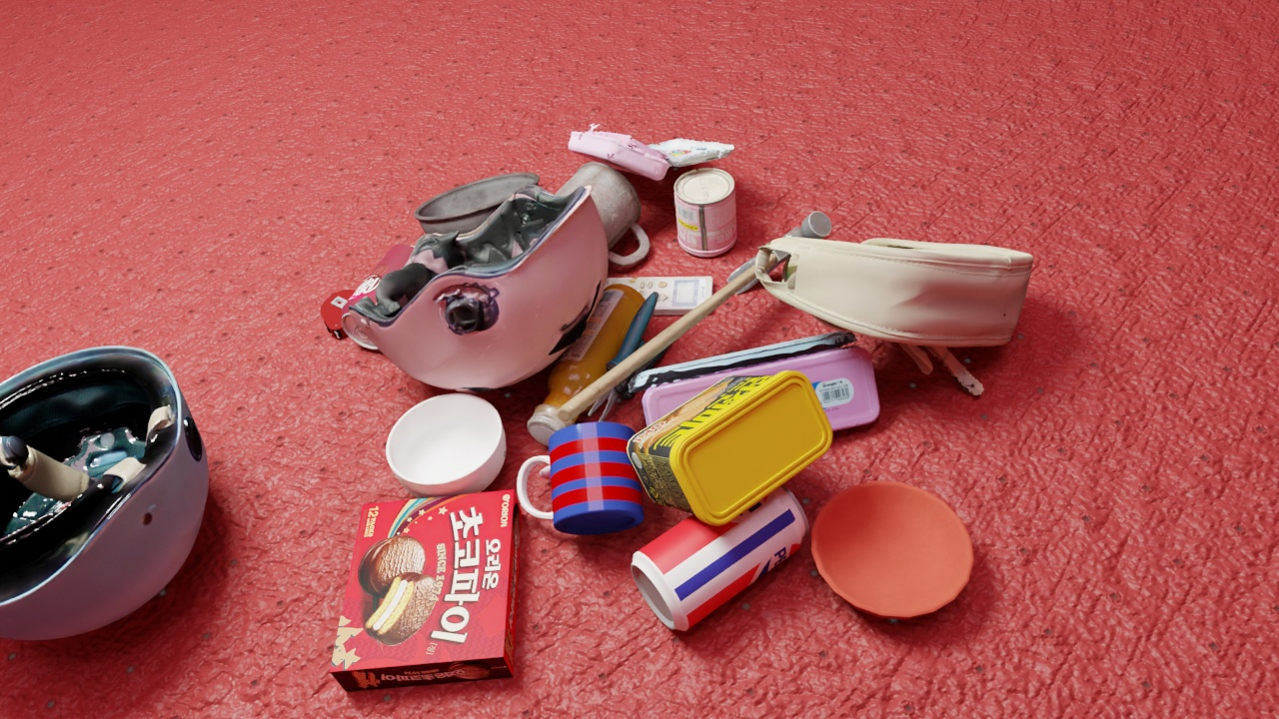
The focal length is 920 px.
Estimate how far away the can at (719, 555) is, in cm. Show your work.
Opposite edges: (645, 601), (794, 495)
True size ~ 14.4 cm
Apparent size = sqrt((794 - 645)**2 + (601 - 495)**2) = 183 px
Distance = focal length * true size / apparent size = 920 * 14.4 / 183 = 72.4 cm
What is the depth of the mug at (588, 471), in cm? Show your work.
Opposite edges: (516, 485), (640, 485)
True size ~ 10.5 cm
Apparent size = 640 - 516 = 124 px
Distance = focal length * true size / apparent size = 920 * 10.5 / 124 = 77.9 cm
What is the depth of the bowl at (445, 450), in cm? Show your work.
Opposite edges: (385, 445), (506, 445)
True size ~ 11.0 cm
Apparent size = 506 - 385 = 121 px
Distance = focal length * true size / apparent size = 920 * 11.0 / 121 = 83.6 cm
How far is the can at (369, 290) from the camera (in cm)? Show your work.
Opposite edges: (397, 244), (362, 347)
True size ~ 11.8 cm
Apparent size = sqrt((397 - 362)**2 + (347 - 244)**2) = 109 px
Distance = focal length * true size / apparent size = 920 * 11.8 / 109 = 99.6 cm
